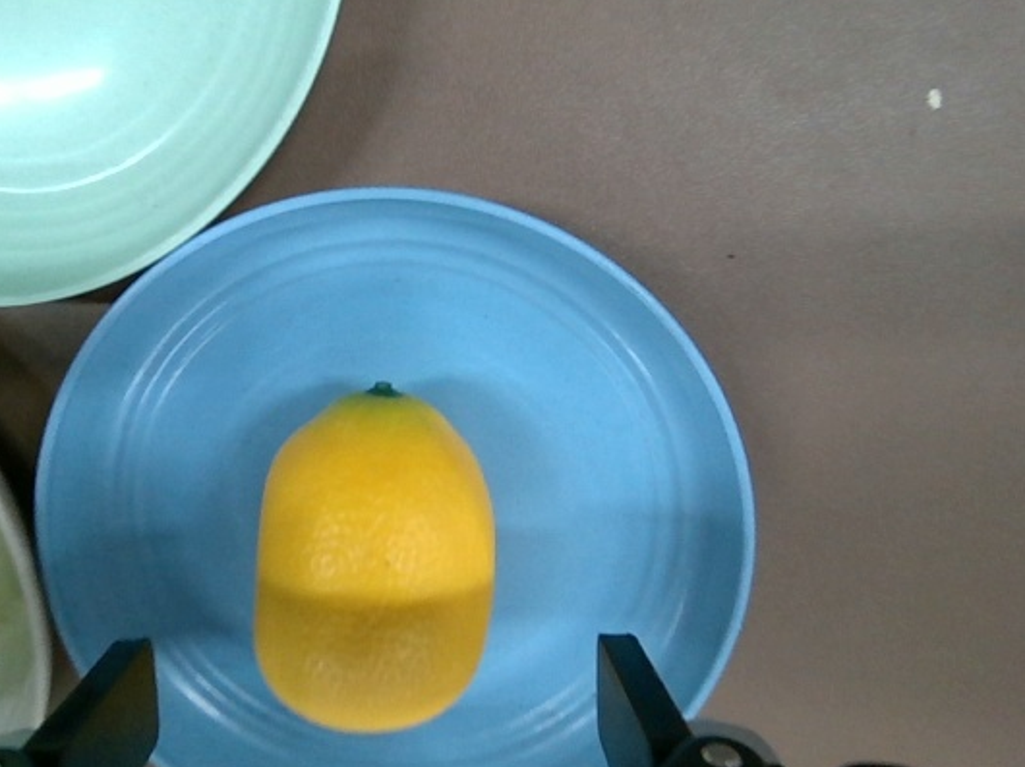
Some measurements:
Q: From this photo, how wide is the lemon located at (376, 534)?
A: Just about 56 mm.
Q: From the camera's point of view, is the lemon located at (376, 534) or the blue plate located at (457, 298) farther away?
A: That's the blue plate.
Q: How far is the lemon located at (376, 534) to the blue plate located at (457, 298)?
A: About 67 mm apart.
